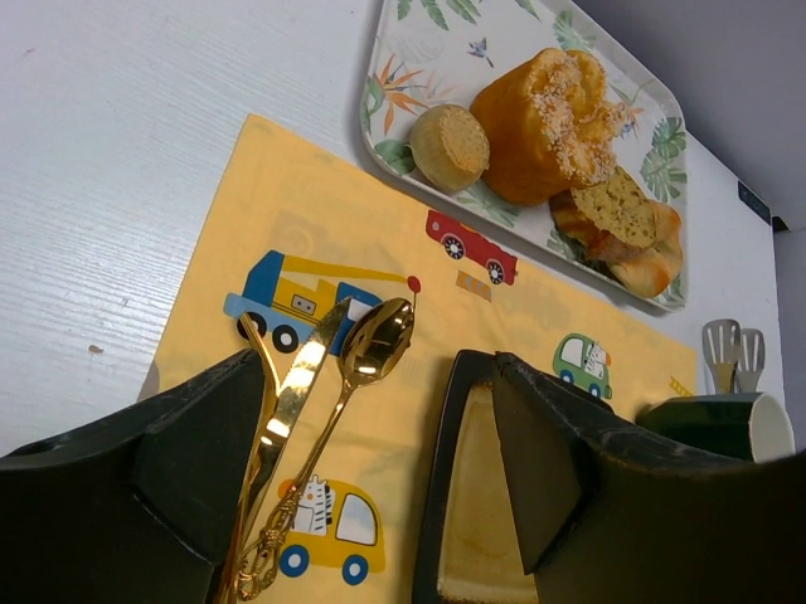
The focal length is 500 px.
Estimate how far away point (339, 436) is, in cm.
32.7
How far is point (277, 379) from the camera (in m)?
0.301
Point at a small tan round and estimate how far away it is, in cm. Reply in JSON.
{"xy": [448, 139], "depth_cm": 37.0}
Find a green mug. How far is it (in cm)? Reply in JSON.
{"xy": [743, 427], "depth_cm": 40.9}
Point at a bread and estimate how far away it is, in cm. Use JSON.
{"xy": [547, 118], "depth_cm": 36.8}
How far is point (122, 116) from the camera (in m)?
0.290
